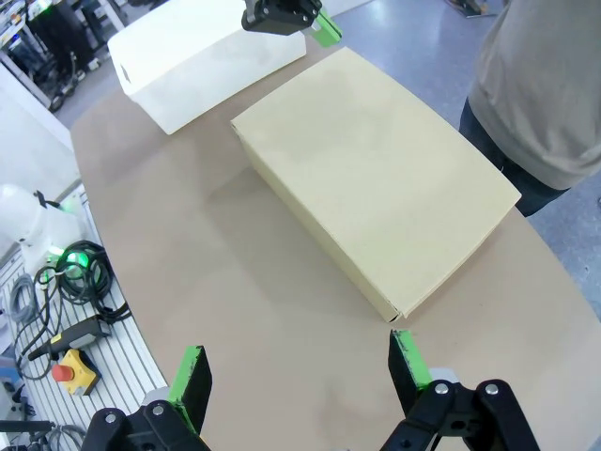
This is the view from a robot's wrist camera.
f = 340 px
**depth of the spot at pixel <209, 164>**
58 centimeters.

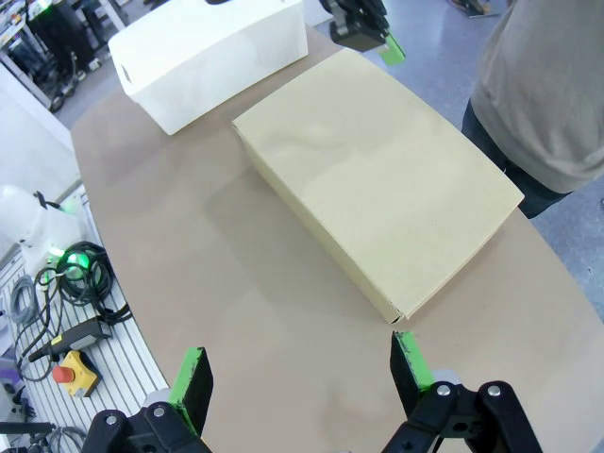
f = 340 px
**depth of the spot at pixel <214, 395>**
45 centimeters.

